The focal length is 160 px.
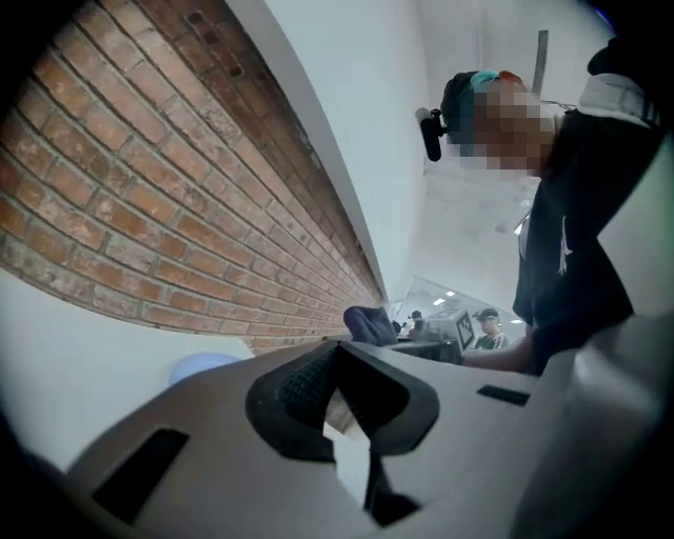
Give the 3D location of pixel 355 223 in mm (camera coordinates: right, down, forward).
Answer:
(98, -221, 795)

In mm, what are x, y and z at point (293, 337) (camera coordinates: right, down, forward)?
(-236, 389, 816)

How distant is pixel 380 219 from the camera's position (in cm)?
88.0

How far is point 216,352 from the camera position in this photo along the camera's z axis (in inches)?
14.41

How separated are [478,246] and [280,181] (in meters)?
3.448

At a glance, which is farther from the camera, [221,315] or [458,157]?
[458,157]

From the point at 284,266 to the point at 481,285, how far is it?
11.105 feet

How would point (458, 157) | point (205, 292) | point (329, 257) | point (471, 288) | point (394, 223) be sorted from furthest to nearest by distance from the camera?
point (471, 288), point (458, 157), point (394, 223), point (329, 257), point (205, 292)

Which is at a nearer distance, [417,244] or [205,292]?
[205,292]

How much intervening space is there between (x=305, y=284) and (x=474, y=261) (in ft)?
10.494

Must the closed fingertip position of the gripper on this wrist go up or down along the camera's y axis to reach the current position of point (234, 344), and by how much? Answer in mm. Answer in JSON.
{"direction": "down", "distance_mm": 208}

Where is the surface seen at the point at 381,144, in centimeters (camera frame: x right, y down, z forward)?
(20.2, -54.3, 59.2)

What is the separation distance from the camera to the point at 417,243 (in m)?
2.926

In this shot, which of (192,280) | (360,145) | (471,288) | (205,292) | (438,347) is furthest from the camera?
(471,288)

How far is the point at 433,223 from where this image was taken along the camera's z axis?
2734mm

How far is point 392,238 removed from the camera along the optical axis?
122.6cm

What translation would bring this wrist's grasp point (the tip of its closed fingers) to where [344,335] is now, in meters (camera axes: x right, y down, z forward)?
(0.082, 0.667, 1.480)

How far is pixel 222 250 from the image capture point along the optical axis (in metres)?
0.377

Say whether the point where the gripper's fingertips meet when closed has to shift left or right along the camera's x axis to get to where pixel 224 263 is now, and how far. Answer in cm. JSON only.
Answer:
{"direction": "left", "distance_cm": 32.0}

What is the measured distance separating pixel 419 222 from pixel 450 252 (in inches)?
37.91

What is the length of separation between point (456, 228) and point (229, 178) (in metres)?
3.314

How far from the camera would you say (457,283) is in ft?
8.374

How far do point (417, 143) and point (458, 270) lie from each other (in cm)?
244.7

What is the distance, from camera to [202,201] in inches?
11.51

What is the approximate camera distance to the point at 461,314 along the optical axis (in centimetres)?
22.4

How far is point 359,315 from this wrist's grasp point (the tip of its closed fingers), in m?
0.132

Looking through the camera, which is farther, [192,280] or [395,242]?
[395,242]
